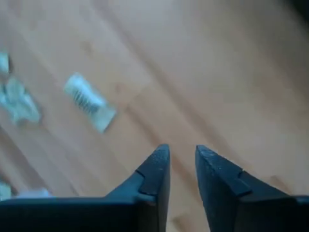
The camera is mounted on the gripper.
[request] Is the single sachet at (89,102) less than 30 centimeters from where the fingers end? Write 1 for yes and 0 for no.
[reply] 1
